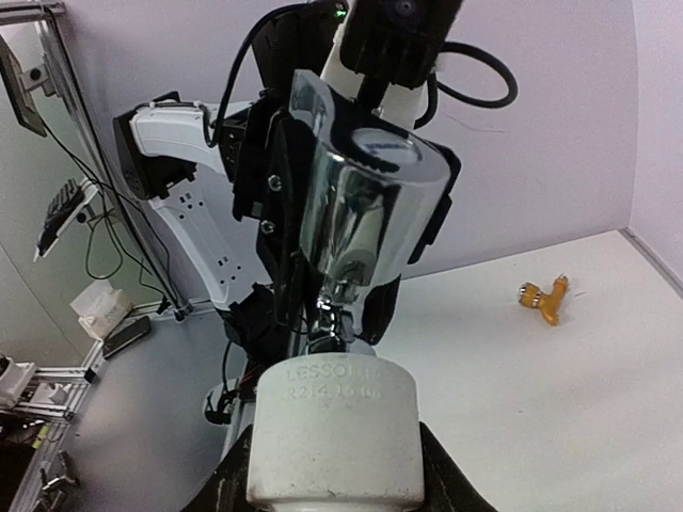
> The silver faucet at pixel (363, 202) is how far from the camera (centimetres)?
Depth: 7.2 cm.
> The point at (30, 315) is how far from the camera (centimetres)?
Depth: 141.3 cm.
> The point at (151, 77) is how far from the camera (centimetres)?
Depth: 54.0 cm.
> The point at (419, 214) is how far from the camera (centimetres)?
Depth: 7.5 cm.
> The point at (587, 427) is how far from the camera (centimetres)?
Depth: 36.1 cm.
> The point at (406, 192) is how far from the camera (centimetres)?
Depth: 6.9 cm.
